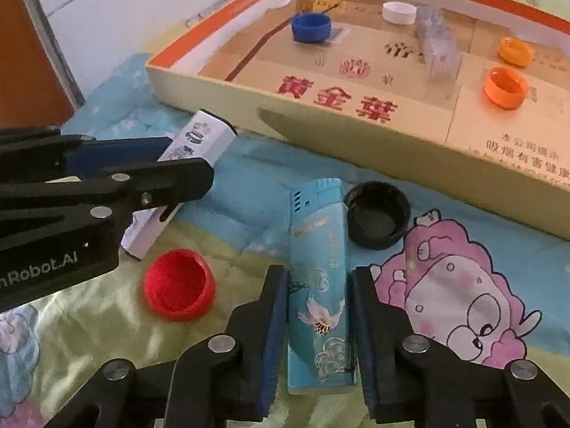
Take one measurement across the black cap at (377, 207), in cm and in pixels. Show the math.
Actual size ≈ 3.1 cm
Edge pixels: (374, 181), (382, 249)
Size in pixels = √((382 − 374)² + (249 − 181)²) = 68 px
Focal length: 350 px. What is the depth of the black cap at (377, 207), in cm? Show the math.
Depth = focal length × actual size / size in pixels = 350 × 3.1 / 68 = 16.0 cm
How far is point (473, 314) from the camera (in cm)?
12.9
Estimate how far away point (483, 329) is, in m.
0.125
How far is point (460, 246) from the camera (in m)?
0.149
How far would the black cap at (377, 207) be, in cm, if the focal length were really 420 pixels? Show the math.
Depth = focal length × actual size / size in pixels = 420 × 3.1 / 68 = 19.1 cm
